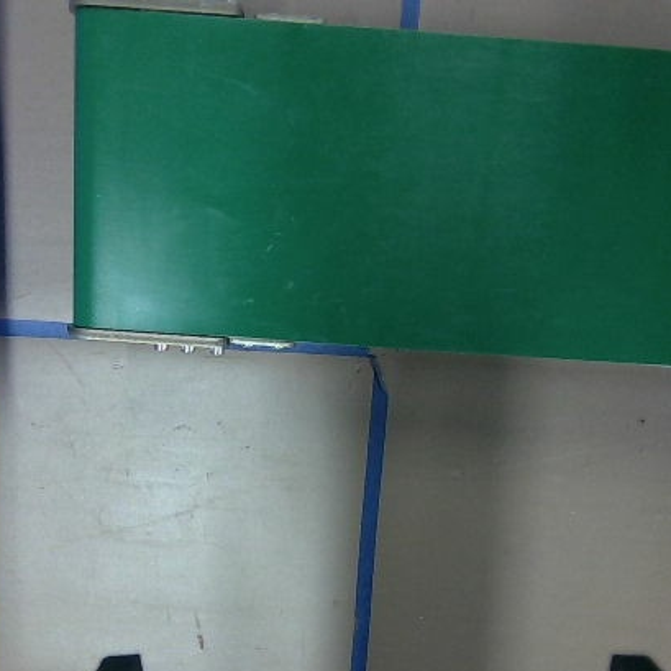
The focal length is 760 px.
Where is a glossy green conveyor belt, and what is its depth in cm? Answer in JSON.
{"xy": [289, 181], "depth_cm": 37.3}
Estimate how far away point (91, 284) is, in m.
0.379
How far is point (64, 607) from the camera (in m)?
0.484
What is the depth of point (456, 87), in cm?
36.6
